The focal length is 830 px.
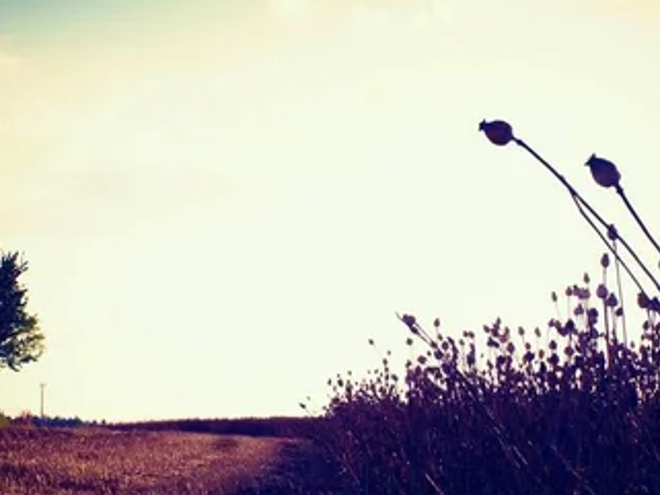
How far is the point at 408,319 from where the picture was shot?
101 inches

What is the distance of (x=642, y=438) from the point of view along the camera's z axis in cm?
301

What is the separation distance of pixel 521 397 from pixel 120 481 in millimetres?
4857

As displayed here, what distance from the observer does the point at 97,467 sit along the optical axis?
28.8ft

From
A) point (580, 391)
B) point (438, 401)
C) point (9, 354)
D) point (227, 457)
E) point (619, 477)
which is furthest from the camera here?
point (9, 354)

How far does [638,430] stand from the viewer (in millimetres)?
2974

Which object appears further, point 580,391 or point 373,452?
point 373,452

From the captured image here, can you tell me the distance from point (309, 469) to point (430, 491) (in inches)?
191

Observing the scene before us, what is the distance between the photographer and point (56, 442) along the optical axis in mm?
11391

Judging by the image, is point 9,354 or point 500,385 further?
point 9,354

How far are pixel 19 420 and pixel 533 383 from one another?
23.8 meters

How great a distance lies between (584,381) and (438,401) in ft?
6.11

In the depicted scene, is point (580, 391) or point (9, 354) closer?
point (580, 391)

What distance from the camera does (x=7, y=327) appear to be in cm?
3869

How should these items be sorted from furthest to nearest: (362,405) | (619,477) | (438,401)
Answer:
(362,405) > (438,401) > (619,477)

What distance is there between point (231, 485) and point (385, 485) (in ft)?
9.61

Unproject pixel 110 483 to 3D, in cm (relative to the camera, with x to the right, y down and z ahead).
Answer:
(-201, 217, 762)

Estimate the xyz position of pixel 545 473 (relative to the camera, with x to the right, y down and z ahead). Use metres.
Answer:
(0.84, 0.88, 3.18)

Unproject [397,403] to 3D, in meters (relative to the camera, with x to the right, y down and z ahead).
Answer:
(0.53, 1.21, 6.33)

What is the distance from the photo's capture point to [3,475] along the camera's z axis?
25.4ft

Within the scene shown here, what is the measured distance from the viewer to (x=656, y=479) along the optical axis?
2508mm

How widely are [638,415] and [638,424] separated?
0.07m

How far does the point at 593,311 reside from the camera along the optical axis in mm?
3739
